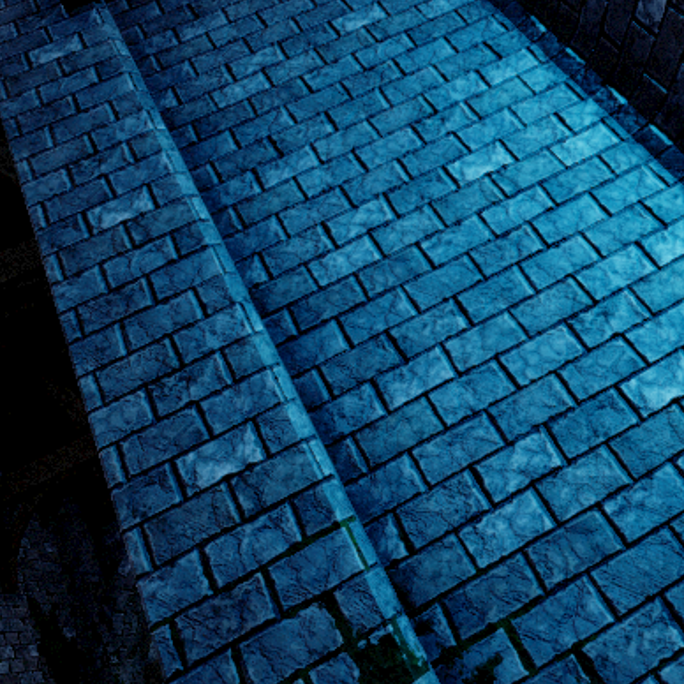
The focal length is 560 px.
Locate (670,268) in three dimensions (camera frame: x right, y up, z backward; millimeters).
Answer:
(1641, 362, -2683)

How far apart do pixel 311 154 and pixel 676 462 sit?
2533mm

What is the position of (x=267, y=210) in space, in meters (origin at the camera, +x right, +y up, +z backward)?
(-0.41, 0.74, -3.24)

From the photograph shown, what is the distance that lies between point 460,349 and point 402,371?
0.98ft

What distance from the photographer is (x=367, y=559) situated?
2.07 metres

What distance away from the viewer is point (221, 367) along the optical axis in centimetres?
250

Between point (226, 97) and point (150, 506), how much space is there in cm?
265

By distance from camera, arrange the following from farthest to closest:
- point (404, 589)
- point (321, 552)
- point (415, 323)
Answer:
1. point (415, 323)
2. point (404, 589)
3. point (321, 552)

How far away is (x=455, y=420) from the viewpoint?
8.27 feet

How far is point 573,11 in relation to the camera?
10.8ft

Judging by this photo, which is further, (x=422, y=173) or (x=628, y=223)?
(x=422, y=173)

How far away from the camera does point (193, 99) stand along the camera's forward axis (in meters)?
3.76

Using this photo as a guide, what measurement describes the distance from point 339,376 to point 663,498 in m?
1.50

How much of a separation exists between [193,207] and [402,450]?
163 cm

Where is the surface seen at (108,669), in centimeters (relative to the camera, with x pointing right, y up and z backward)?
(-401, -569, -1015)

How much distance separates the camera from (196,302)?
2.68 m

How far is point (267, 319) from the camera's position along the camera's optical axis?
2.92 meters

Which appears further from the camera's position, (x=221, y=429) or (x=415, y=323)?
(x=415, y=323)

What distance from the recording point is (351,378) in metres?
2.70

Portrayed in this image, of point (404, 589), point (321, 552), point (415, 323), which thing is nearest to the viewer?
point (321, 552)

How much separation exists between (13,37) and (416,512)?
3890 mm

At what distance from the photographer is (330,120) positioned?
3.49m

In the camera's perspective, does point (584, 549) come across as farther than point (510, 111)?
No
